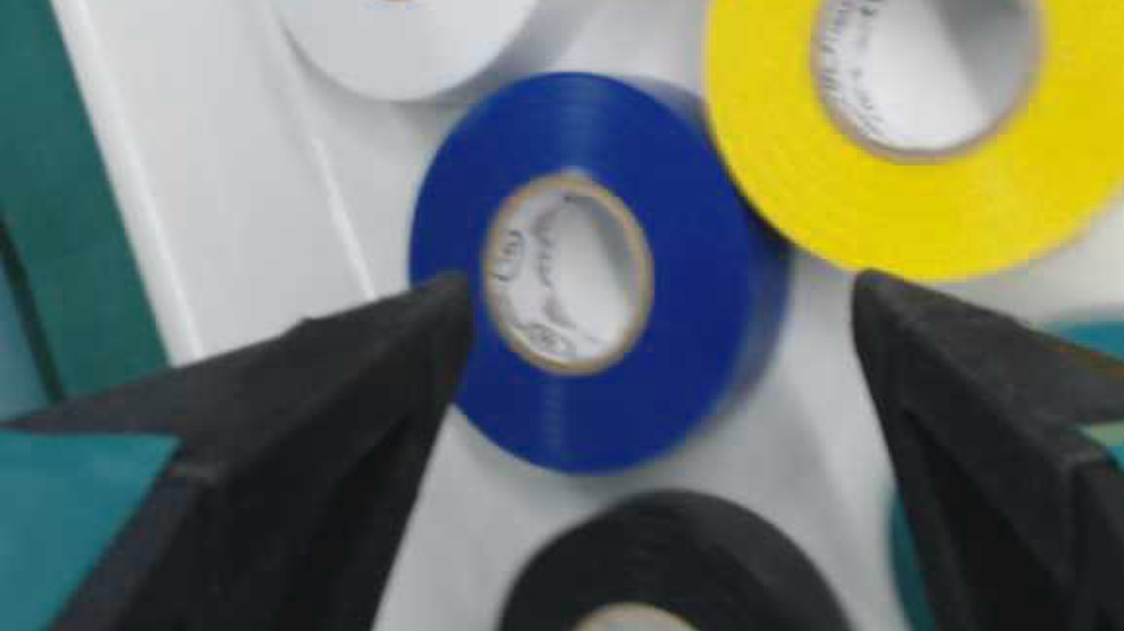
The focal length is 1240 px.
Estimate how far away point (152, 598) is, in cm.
8.9
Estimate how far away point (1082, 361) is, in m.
0.121
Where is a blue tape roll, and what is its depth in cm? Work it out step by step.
Position in the image: (569, 409)
Edge pixels: (486, 99), (687, 433)
Size in pixels = sqrt((687 - 486)**2 + (433 - 99)**2) = 390 px
True size ~ 7.1 cm
Distance from the camera = focal length * true size / size in pixels = 1240 * 7.1 / 390 = 22.6 cm
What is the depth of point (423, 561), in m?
0.264
